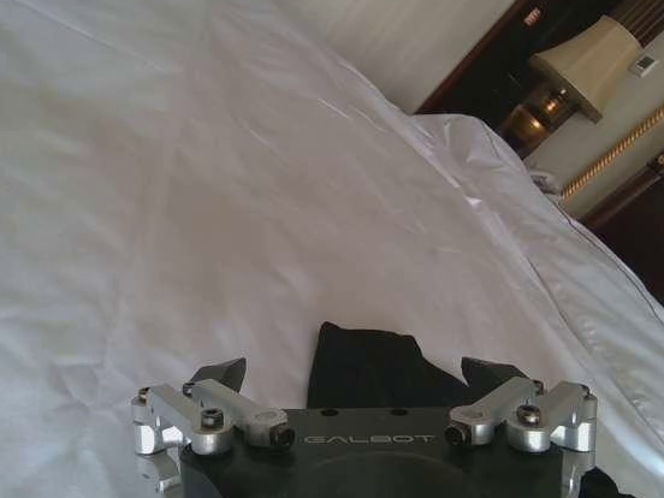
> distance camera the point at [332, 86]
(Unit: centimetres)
88.5 centimetres.
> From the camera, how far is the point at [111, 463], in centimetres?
Maybe 17.7 centimetres.
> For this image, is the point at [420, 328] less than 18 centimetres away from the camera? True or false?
false
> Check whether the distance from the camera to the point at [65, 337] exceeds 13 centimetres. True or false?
true
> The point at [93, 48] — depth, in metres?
Roughly 0.390 metres.
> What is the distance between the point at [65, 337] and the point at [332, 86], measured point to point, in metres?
~0.777 metres
